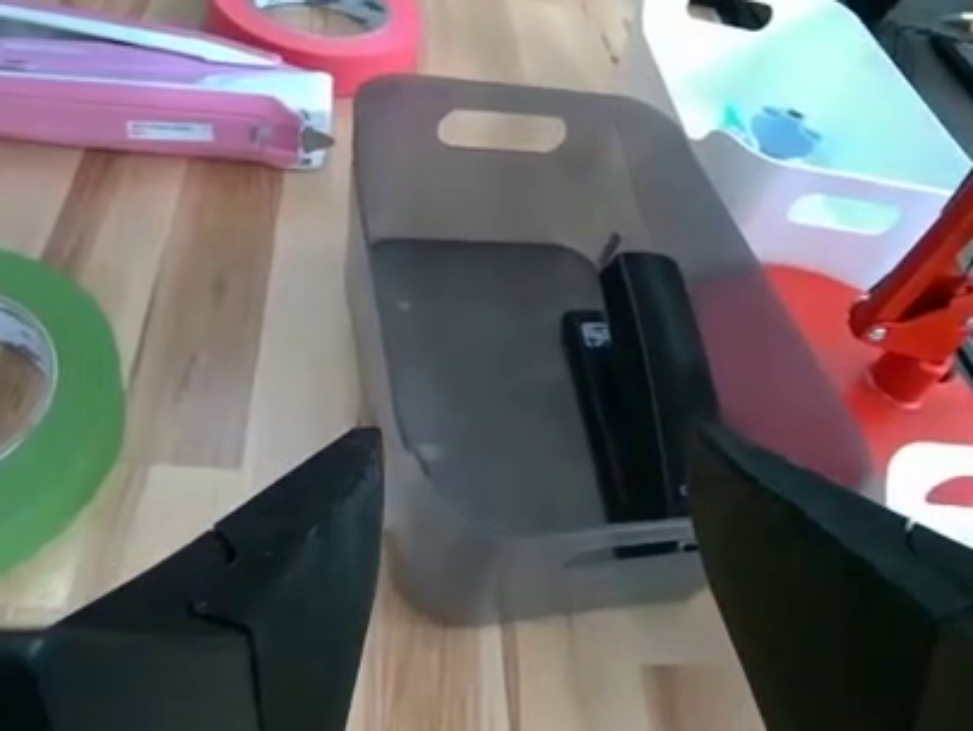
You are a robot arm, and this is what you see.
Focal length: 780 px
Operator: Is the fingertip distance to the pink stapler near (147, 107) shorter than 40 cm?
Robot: Yes.
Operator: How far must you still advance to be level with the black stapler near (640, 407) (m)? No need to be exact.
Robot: 0.16 m.
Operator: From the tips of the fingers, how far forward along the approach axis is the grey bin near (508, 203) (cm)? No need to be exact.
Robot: 26 cm.
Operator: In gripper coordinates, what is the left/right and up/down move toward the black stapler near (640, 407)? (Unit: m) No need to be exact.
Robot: 0.05 m right, 0.07 m down.
